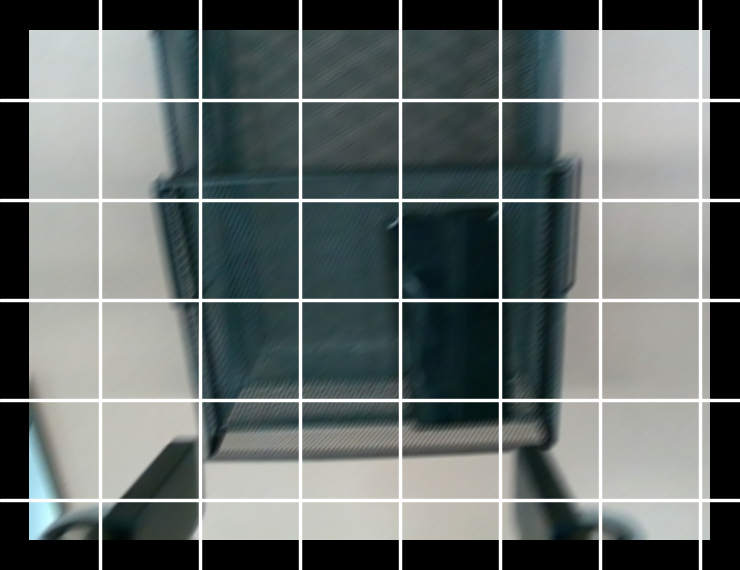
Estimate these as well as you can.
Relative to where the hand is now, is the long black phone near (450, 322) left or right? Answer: Right
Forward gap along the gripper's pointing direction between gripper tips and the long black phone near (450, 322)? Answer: 23 cm
